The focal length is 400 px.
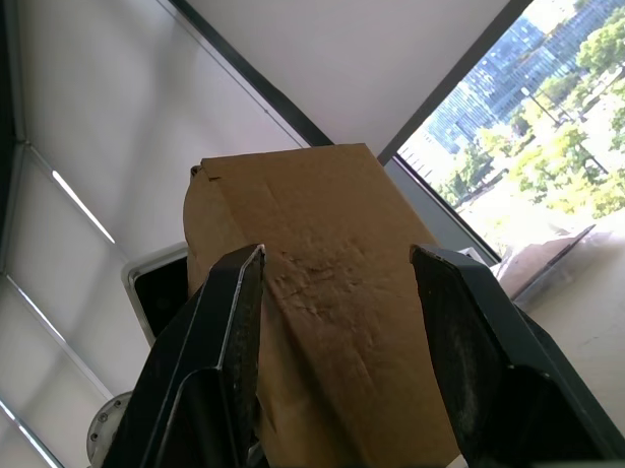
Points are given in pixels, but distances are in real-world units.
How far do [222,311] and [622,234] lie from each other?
0.507 meters

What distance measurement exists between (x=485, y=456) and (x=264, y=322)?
0.057 m

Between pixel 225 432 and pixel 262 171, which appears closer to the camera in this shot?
pixel 225 432

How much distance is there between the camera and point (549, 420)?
0.199 feet

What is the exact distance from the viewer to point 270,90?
87.2 cm

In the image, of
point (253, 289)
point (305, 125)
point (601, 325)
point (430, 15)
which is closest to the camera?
point (253, 289)

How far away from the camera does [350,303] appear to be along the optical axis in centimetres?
10.8

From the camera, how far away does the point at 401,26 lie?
2.174ft

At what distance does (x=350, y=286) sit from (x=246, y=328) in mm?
41

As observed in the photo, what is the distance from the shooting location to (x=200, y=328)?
67 mm

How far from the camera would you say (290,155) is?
0.439ft

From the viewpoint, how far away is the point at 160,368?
61mm

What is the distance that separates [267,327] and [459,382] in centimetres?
4.8

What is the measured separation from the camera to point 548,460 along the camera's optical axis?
0.200ft

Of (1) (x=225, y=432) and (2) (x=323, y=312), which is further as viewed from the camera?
(2) (x=323, y=312)

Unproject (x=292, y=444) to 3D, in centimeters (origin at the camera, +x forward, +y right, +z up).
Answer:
(10.1, -0.5, -5.3)

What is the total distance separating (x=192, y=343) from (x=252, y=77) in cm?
89.7

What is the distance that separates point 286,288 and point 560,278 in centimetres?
47.1

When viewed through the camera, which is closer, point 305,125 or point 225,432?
point 225,432

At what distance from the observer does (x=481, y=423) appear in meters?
0.068

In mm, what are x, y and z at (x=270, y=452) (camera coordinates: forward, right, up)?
(115, -12, -63)

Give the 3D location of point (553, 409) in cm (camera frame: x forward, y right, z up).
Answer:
(6.0, 3.6, -2.7)

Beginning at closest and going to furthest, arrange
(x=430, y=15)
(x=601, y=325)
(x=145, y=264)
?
(x=145, y=264) → (x=601, y=325) → (x=430, y=15)
